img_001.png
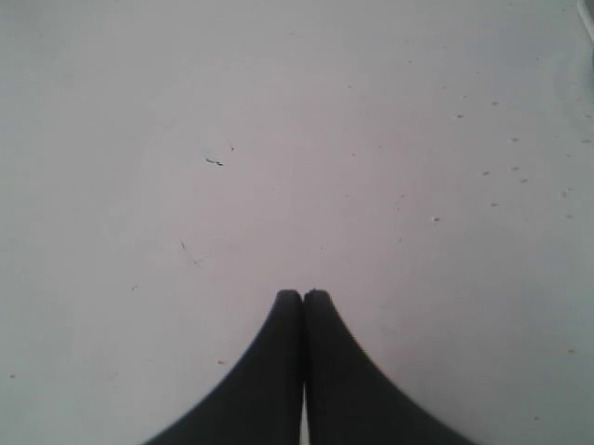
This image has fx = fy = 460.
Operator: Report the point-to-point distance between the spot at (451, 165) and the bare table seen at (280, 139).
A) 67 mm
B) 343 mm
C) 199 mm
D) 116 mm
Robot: D)
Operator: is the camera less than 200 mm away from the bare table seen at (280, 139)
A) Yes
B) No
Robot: B)
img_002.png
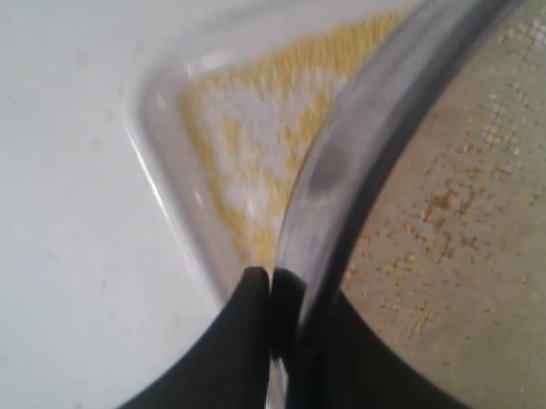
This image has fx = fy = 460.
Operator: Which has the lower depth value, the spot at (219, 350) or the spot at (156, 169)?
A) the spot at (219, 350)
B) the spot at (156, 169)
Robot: A)
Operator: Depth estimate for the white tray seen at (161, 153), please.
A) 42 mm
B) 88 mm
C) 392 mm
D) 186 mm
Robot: D)
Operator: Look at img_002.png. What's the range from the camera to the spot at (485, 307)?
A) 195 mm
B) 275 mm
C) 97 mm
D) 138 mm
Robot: D)
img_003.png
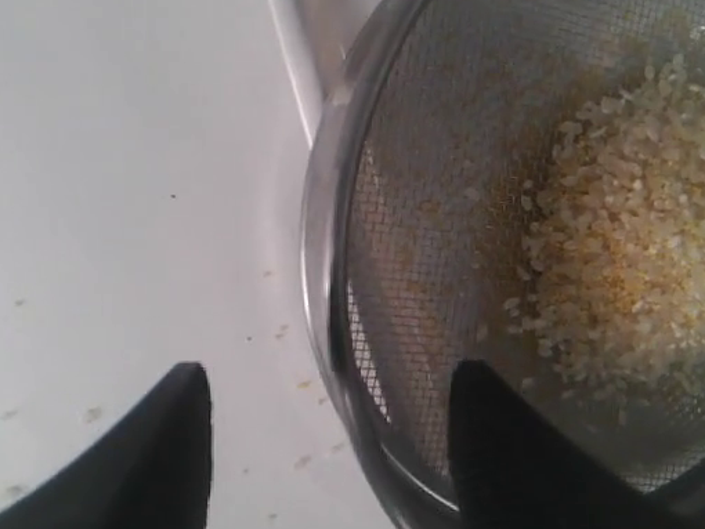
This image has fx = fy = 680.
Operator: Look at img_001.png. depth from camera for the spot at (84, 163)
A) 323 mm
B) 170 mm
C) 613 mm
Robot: A)
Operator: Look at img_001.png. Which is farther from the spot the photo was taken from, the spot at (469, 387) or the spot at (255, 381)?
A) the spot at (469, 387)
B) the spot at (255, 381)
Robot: A)
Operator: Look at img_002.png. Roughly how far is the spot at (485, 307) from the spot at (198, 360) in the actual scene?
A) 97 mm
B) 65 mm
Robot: A)
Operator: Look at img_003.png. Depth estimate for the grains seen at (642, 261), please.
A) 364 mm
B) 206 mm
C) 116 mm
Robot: B)
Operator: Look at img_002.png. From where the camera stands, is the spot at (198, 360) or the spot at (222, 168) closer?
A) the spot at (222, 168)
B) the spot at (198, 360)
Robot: B)
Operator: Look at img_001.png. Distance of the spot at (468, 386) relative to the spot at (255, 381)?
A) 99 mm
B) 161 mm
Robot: B)
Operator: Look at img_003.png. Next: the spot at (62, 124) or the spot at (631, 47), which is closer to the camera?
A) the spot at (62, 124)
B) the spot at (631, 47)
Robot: A)
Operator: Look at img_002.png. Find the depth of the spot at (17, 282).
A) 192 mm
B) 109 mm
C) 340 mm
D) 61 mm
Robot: A)
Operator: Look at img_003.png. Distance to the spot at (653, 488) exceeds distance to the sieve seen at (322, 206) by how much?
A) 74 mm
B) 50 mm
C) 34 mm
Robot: C)
